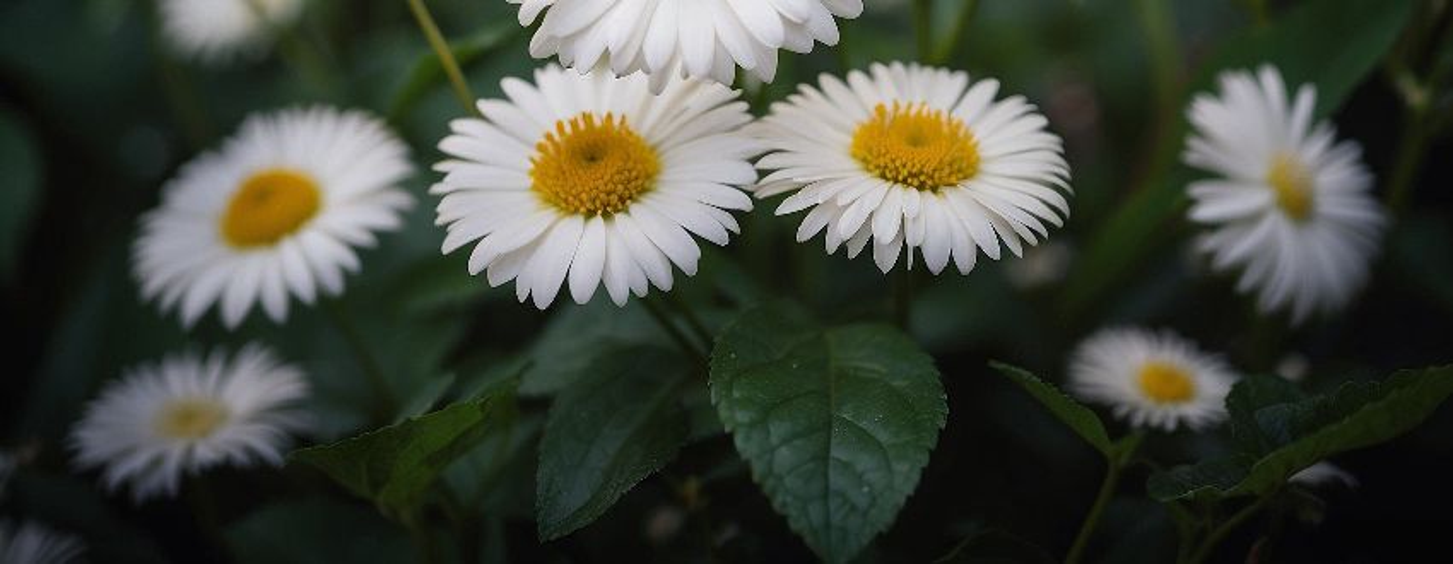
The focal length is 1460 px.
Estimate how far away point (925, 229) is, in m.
0.17
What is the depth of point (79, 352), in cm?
27.6
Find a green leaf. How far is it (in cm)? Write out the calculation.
Position in the image: (411, 450)
Endpoints: (335, 481), (513, 409)
Span in pixels = √((513 − 335)² + (481 − 409)²) = 192 px
Actual span ≈ 2.4 cm
Distance from the camera = focal length × actual span / span in pixels = 1460 × 2.4 / 192 = 18.2 cm
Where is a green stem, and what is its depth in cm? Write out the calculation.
Position in the image: (364, 361)
Endpoints: (332, 299), (392, 416)
Span in pixels = √((392 − 332)² + (416 − 299)²) = 131 px
Actual span ≈ 2.1 cm
Distance from the camera = focal length × actual span / span in pixels = 1460 × 2.1 / 131 = 23.4 cm
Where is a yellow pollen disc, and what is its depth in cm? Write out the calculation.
Position in the image: (917, 147)
Endpoints: (853, 135), (978, 158)
Span in pixels = √((978 − 853)² + (158 − 135)²) = 127 px
Actual span ≈ 1.6 cm
Distance from the camera = focal length × actual span / span in pixels = 1460 × 1.6 / 127 = 18.4 cm
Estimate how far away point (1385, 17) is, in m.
0.23
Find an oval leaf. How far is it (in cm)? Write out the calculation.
Position in the image: (609, 436)
Endpoints: (539, 532), (669, 354)
Span in pixels = √((669 − 539)² + (532 − 354)²) = 220 px
Actual span ≈ 2.8 cm
Distance from the camera = focal length × actual span / span in pixels = 1460 × 2.8 / 220 = 18.6 cm
